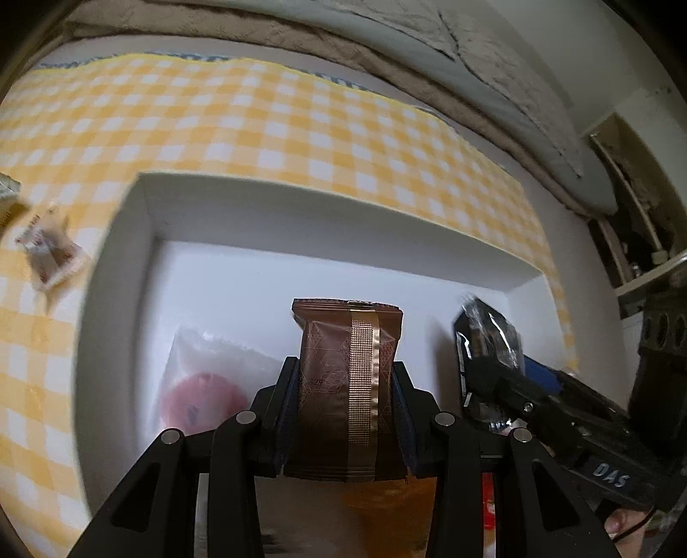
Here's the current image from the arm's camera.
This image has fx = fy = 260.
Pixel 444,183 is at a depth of 251 mm.
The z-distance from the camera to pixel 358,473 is 92 mm.
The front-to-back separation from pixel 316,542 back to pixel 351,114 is 103 mm.
